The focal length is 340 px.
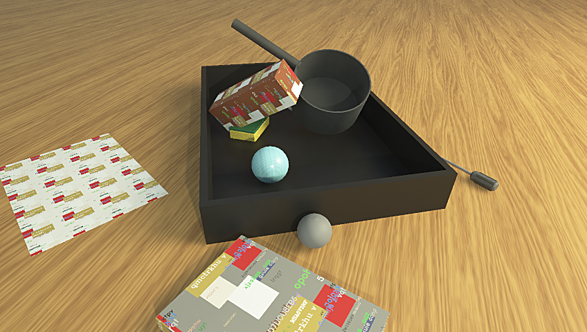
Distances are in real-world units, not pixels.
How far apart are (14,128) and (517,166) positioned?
3.676 ft

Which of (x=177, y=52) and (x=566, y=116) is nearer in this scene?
(x=566, y=116)

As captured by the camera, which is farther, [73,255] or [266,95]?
[266,95]

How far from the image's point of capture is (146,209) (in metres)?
0.568

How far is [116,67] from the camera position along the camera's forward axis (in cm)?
114.8

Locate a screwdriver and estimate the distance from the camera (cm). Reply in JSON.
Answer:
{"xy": [477, 177], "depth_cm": 62.6}

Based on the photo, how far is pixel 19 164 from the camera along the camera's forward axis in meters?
0.669

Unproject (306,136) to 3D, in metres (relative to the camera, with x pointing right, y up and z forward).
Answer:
(0.029, 0.067, 0.770)

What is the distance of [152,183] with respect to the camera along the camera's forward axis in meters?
0.625

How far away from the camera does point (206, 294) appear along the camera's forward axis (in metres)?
0.411

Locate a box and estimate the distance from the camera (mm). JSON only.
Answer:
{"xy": [257, 96], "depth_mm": 666}

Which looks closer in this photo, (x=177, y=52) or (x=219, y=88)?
(x=219, y=88)

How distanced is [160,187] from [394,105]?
2.093 ft

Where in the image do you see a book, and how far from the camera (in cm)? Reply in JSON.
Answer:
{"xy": [266, 298], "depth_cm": 40.8}

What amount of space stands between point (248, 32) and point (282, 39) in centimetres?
78.1

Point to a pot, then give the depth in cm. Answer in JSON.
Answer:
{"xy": [322, 84], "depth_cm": 83.1}

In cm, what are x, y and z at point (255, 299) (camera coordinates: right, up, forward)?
(-4.6, -16.1, 40.6)

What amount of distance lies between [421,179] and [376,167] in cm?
15.1

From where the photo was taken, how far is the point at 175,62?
119.7cm

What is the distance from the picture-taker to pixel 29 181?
626 millimetres

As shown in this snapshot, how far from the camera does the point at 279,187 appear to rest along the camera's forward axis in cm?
61.5
